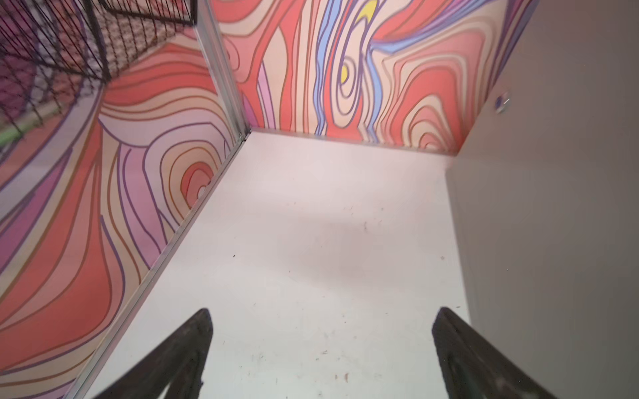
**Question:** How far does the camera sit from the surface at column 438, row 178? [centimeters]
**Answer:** 45.3

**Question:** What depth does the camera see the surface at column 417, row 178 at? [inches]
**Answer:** 17.9

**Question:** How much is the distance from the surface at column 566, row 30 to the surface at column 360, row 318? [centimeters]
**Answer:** 36.6

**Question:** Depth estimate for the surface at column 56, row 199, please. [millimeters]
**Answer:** 272

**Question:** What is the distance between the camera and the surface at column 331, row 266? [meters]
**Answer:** 0.352

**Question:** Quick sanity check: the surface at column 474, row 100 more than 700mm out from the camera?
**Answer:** No

